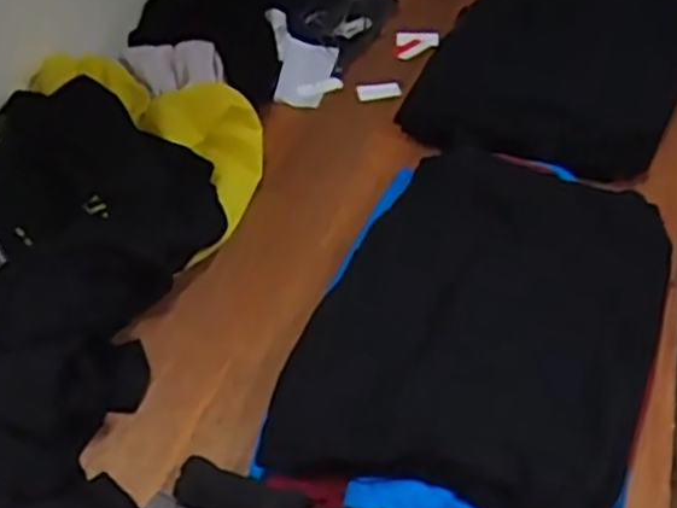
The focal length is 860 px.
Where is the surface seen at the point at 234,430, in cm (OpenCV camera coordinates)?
(-10.7, 18.1, 88.2)

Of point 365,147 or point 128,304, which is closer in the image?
point 128,304

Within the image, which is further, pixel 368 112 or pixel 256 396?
pixel 368 112

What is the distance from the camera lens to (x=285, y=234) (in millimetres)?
1156

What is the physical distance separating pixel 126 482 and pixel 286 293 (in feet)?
0.985

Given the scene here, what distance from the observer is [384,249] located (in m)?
1.068

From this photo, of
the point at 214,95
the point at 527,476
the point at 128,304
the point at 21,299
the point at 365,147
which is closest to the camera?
the point at 527,476

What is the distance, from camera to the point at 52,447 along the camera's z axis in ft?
2.689

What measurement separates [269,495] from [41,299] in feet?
1.009

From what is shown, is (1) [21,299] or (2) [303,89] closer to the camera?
(1) [21,299]

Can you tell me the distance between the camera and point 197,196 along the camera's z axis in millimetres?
1105

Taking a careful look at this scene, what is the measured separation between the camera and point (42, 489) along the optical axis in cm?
79.3

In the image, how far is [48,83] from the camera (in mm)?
1157

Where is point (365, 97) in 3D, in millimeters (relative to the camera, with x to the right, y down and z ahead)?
(42, -247, 1373)

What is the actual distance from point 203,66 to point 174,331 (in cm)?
50.0

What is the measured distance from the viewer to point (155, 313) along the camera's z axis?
0.965m

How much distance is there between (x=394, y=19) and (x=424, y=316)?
2.096 feet

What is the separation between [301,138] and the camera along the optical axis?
4.176 ft

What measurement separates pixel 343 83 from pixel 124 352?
64.0 cm

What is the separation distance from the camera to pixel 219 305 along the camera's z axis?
996 mm

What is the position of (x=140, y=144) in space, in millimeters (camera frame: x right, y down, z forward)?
(-249, -138, 1093)

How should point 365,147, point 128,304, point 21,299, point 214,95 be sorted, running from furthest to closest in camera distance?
point 365,147
point 214,95
point 128,304
point 21,299

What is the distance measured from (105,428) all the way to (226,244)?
1.033ft
